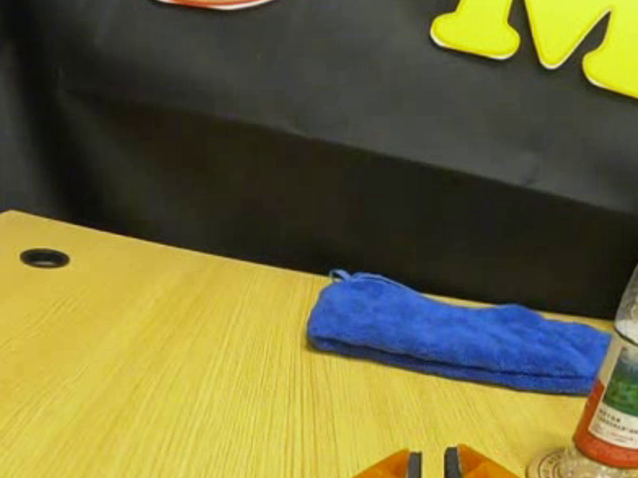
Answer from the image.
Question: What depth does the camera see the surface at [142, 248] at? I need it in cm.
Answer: 61.3 centimetres

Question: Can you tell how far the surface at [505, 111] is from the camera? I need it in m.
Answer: 0.565 metres

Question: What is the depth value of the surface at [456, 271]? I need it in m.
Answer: 0.617 metres

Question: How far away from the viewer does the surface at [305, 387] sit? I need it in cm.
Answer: 36.7 centimetres

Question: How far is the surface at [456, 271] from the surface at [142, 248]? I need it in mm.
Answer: 384 millimetres

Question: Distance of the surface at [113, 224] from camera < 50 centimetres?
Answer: No

